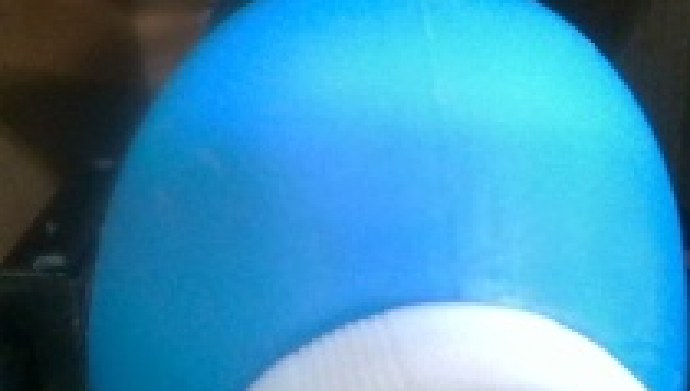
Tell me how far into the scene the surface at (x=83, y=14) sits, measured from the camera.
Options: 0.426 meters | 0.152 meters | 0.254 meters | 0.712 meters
0.152 meters
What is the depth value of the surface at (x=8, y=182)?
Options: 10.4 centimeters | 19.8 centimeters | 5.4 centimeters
10.4 centimeters
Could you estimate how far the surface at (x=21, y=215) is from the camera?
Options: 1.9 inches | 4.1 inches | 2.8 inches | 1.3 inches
4.1 inches
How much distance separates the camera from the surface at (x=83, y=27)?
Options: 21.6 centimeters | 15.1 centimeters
15.1 centimeters
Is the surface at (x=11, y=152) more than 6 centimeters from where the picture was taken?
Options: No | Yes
Yes
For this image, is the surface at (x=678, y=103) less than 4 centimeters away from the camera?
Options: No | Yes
No
